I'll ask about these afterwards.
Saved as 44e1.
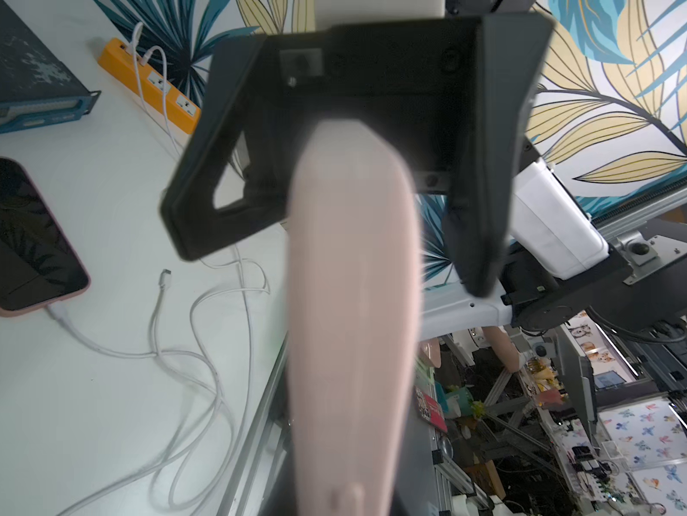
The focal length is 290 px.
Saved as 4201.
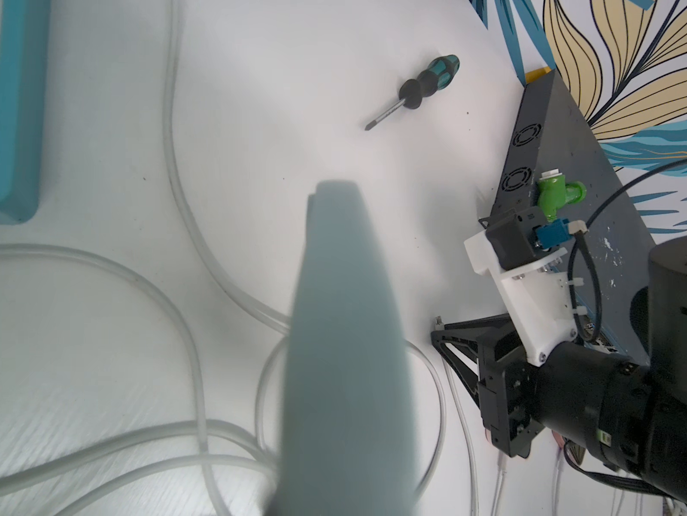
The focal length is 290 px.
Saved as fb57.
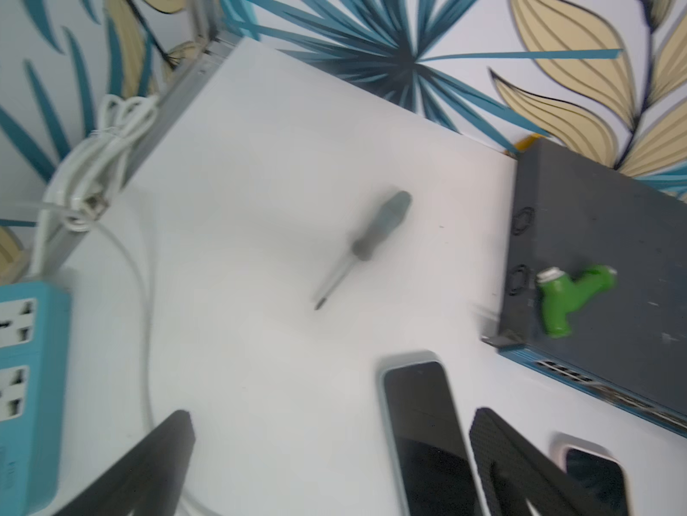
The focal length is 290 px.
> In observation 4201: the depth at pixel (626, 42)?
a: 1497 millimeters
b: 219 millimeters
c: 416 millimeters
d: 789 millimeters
c
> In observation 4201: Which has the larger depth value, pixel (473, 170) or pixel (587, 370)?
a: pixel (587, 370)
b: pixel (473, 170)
b
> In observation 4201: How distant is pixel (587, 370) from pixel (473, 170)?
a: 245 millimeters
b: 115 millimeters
a
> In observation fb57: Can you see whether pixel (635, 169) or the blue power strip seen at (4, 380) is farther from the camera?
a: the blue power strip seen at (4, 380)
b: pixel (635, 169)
b
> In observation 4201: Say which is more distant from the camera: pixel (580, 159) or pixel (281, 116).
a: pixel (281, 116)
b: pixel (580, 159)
b
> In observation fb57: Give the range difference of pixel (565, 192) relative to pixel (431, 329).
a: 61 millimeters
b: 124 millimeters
a
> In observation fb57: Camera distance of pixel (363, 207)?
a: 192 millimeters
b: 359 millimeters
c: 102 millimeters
b
